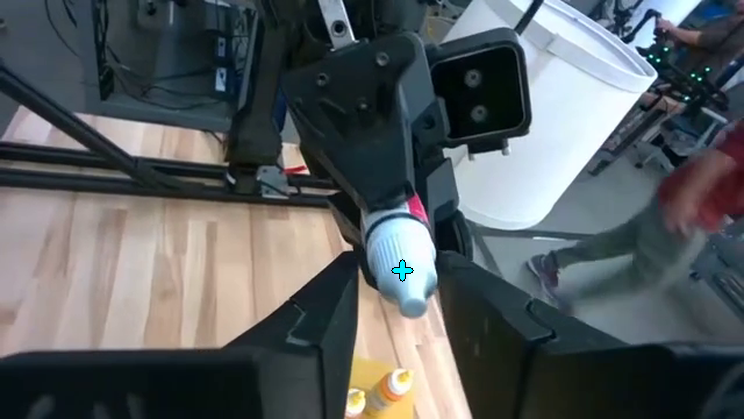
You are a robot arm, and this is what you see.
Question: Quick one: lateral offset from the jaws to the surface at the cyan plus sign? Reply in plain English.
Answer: For the surface at the cyan plus sign: 0.3 cm left.

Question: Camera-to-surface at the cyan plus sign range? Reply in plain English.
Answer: Close to 8.6 cm.

